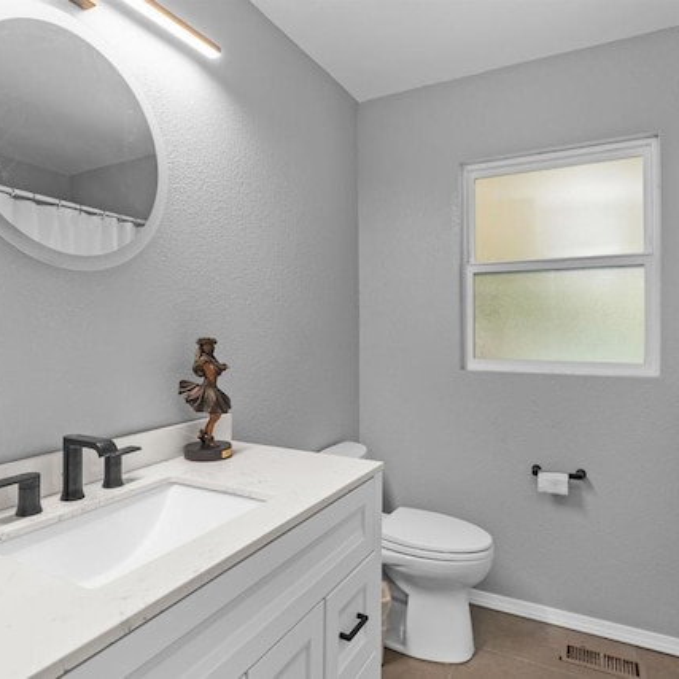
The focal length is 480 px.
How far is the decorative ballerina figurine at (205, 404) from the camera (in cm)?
137.5
